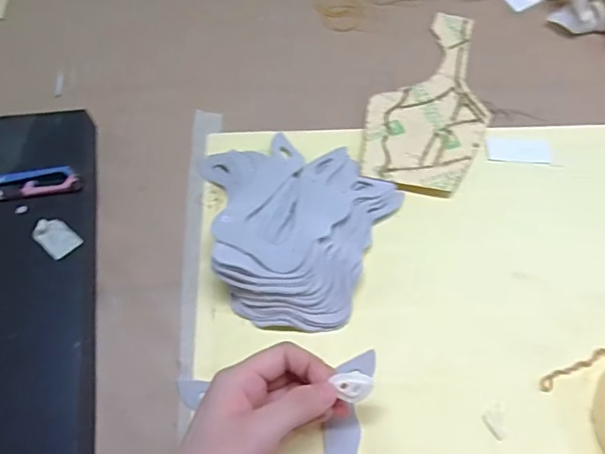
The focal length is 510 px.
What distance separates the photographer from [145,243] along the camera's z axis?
38.3 cm

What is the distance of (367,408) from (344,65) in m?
0.295

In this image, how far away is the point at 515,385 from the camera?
0.346 meters

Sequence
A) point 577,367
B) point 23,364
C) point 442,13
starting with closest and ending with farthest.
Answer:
1. point 23,364
2. point 577,367
3. point 442,13

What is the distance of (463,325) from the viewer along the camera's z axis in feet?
1.188

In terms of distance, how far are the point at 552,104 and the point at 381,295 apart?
0.766 feet

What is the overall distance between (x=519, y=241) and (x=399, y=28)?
0.227 m

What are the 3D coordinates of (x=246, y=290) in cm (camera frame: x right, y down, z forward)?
(-3.9, 4.3, 34.9)

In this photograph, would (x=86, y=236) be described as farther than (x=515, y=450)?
Yes

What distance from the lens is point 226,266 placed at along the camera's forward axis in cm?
33.9

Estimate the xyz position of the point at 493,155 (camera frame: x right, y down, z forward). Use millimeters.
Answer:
(156, -58, 419)

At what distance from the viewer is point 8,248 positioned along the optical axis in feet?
1.148

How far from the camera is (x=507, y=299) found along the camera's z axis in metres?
0.368

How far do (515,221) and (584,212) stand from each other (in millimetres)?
55

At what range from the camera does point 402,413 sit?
338 millimetres

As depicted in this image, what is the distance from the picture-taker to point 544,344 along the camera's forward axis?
14.07 inches

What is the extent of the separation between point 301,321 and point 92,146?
0.223 metres

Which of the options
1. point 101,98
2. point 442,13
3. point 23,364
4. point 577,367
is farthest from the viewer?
point 442,13

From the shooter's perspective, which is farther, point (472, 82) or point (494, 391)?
point (472, 82)

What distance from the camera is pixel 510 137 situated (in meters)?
0.428

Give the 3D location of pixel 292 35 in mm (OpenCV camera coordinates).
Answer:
(-9, -179, 476)

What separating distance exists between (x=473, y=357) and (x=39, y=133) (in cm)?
36.4

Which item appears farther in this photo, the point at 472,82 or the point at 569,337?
the point at 472,82
